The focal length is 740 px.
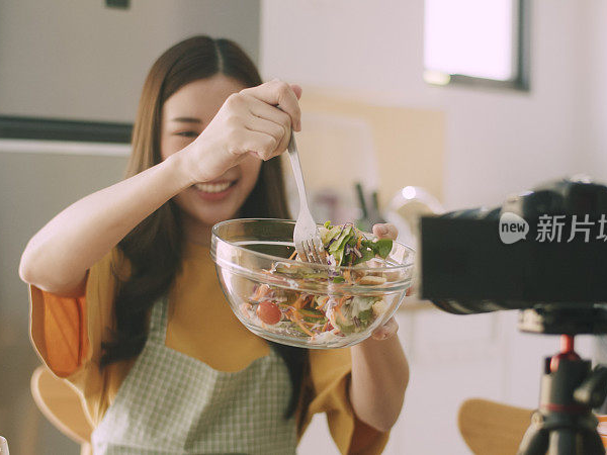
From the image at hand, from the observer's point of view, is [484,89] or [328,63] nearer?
[328,63]

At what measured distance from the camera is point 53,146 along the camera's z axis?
1662 millimetres

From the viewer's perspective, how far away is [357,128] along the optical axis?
2.67 metres

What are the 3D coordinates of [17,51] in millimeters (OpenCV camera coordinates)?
(-623, -385, 1622)

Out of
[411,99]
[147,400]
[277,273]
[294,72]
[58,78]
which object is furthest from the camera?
[411,99]

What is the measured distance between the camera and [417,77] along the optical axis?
2.47 m

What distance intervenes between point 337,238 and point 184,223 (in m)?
0.53

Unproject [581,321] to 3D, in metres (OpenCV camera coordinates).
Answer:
(0.20, 0.07, 0.52)

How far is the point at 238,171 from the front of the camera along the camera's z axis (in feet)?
3.60

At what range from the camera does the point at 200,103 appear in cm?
109

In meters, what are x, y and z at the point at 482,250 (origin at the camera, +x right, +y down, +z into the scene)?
(0.12, 0.02, 0.51)

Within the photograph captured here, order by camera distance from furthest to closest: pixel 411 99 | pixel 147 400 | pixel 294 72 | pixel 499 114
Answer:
pixel 499 114
pixel 411 99
pixel 294 72
pixel 147 400

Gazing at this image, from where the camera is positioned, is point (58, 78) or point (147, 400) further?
point (58, 78)

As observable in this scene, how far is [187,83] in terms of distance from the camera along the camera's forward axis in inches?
43.2

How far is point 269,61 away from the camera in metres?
2.12

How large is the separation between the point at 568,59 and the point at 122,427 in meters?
2.96

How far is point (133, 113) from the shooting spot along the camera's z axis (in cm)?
174

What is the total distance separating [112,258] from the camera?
44.0 inches

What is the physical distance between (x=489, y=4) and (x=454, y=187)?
0.89 m

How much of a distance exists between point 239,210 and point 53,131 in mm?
694

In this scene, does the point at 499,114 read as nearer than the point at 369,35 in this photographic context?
No

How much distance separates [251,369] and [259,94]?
1.68 ft

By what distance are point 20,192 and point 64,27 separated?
0.38m
